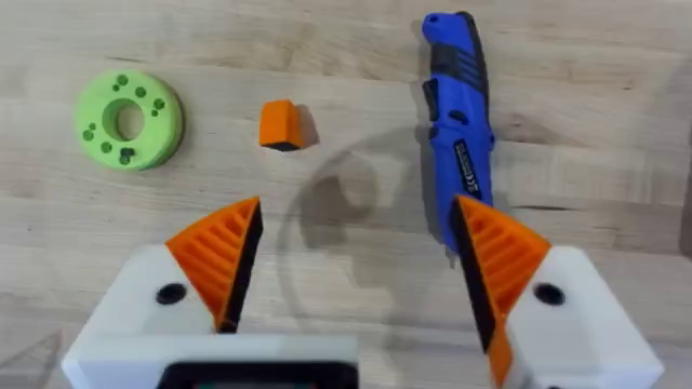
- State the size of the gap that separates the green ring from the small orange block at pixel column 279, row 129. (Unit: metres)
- around 0.092 m
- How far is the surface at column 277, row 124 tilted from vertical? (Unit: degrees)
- around 48°
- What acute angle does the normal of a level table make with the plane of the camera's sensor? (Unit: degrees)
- around 86°
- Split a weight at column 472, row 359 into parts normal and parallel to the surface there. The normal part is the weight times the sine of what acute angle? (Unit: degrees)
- around 90°
